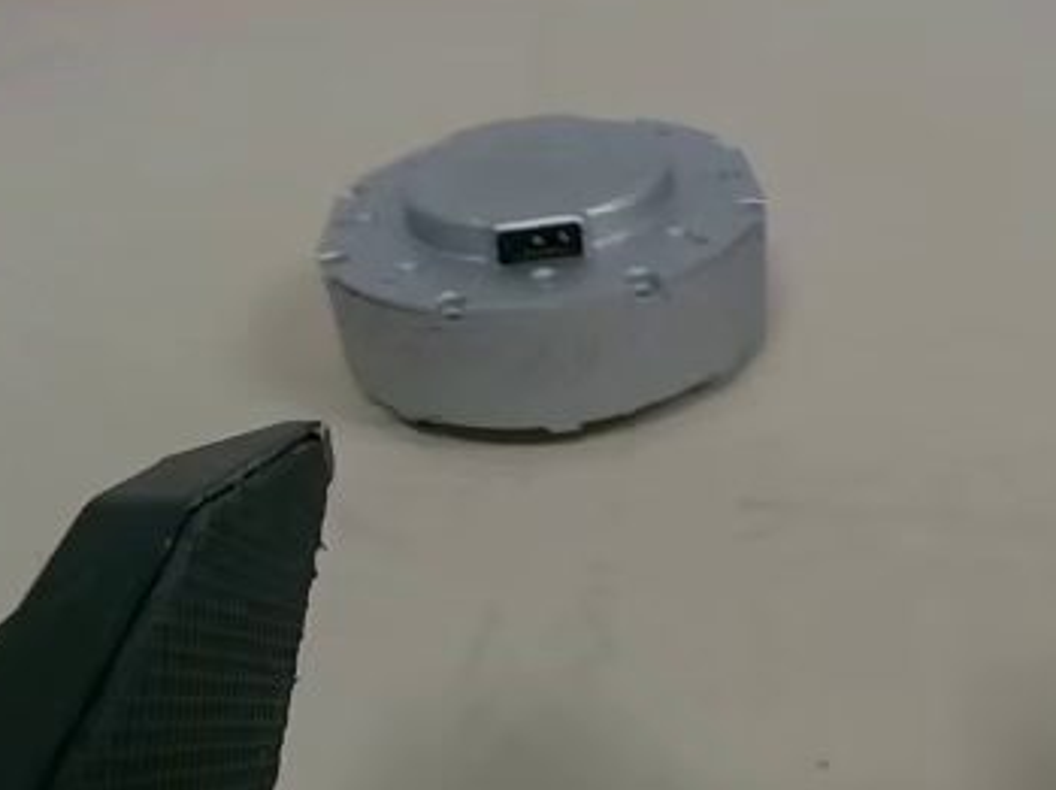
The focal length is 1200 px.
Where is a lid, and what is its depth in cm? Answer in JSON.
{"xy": [546, 213], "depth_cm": 21.1}
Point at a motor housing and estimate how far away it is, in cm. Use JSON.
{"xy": [546, 340], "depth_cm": 20.6}
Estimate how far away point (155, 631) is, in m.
0.066
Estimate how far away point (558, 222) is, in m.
0.209
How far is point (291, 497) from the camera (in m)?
0.090
